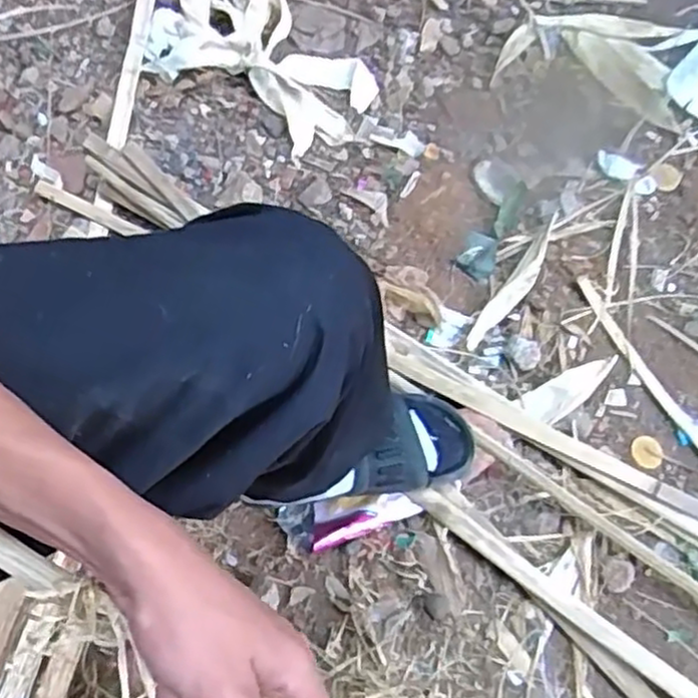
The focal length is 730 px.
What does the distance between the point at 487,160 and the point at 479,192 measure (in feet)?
0.146

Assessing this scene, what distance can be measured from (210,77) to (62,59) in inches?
8.09

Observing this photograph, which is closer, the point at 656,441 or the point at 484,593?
the point at 484,593

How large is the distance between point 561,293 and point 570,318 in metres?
0.034

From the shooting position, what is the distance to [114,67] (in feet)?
3.290

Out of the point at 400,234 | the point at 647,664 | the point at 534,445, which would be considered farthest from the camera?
the point at 400,234

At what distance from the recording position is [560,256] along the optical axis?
94.3 centimetres

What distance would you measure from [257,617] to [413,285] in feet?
1.991

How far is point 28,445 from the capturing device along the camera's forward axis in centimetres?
30.2

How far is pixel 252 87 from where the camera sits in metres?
0.996

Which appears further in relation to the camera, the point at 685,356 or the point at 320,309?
the point at 685,356

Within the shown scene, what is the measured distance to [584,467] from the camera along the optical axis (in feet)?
2.700

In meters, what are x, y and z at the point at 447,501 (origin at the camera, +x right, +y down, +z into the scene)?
(0.105, 0.166, 0.788)

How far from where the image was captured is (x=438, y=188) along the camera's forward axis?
959mm

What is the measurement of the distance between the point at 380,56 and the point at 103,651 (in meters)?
0.835

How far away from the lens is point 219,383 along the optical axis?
0.343m

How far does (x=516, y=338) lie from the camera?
893 mm

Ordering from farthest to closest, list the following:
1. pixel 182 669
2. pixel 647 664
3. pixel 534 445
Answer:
1. pixel 534 445
2. pixel 647 664
3. pixel 182 669

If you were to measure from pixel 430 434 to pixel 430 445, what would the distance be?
0.038 feet

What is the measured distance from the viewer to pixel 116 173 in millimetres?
894

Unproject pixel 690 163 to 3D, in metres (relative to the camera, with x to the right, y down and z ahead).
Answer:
(0.427, -0.228, 1.018)

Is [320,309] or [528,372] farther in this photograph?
[528,372]

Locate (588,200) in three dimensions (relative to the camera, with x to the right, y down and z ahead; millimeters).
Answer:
(293, -180, 979)
